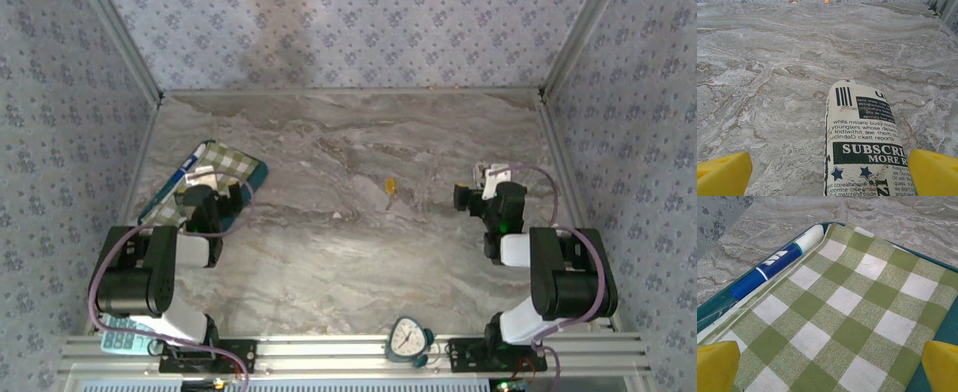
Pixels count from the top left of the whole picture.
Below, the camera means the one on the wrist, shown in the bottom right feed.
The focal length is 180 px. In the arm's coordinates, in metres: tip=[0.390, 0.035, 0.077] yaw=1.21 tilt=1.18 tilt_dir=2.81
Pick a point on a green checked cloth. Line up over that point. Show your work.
Green checked cloth: at (862, 310)
Where the gripper would land: (835, 378)
Error right in the picture: about 0.025 m
Error up in the picture: about 0.054 m
Picture right, in the arm's axes = (cos(yaw), sin(yaw)) = (cos(1.21), sin(1.21)) = (0.353, 0.936)
Picture up, in the arm's axes = (-sin(yaw), cos(yaw)) = (-0.936, 0.353)
Move = error right * picture right + error up * picture up = 0.025 * (0.353, 0.936) + 0.054 * (-0.936, 0.353) = (-0.042, 0.042) m
New position = tip + move = (0.390, 0.035) + (-0.042, 0.042) = (0.348, 0.077) m
Distance to move = sqrt((-0.042)^2 + 0.042^2) = 0.059 m
Lined up before the move (within 0.02 m)? 0.059 >= 0.02, so no
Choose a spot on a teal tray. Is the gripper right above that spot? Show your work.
Teal tray: at (951, 328)
Where the gripper would land: (835, 378)
Error right in the picture: about 0.094 m
Error up in the picture: about 0.034 m
Picture right, in the arm's axes = (cos(yaw), sin(yaw)) = (cos(1.21), sin(1.21)) = (0.353, 0.936)
Picture up, in the arm's axes = (-sin(yaw), cos(yaw)) = (-0.936, 0.353)
Move = error right * picture right + error up * picture up = 0.094 * (0.353, 0.936) + 0.034 * (-0.936, 0.353) = (0.001, 0.100) m
New position = tip + move = (0.390, 0.035) + (0.001, 0.100) = (0.391, 0.135) m
Distance to move = sqrt(0.001^2 + 0.100^2) = 0.100 m
Lined up (within 0.02 m)? 0.100 >= 0.02, so no
